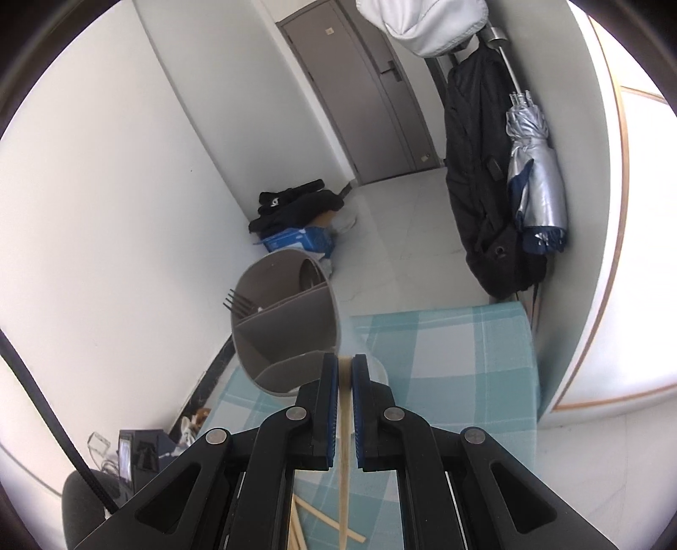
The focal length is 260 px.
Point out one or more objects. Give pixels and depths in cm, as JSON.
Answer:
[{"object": "fork", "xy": [239, 303], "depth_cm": 25.4}, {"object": "utensil holder", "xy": [288, 326], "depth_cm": 24.5}]

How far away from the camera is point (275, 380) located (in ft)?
0.73

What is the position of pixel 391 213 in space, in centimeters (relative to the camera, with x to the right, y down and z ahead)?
(31.0, -55.5, 172.4)

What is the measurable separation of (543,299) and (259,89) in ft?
7.04

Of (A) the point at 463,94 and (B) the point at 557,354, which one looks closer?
(A) the point at 463,94

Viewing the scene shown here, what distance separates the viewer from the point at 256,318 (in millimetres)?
243

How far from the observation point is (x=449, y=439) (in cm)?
7.0

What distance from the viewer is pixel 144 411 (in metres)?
0.77

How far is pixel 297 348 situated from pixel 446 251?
1074 millimetres

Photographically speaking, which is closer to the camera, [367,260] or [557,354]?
[557,354]

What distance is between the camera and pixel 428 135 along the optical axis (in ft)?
6.45

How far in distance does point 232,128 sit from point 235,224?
661 mm

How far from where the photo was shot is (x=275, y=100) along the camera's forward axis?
5.238 feet

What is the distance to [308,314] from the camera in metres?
0.24

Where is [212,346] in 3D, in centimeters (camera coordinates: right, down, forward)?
(-65.0, 25.4, 113.3)

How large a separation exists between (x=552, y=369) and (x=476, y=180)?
0.37 m

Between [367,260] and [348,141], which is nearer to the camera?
[367,260]

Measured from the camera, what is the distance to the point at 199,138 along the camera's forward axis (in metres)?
1.05
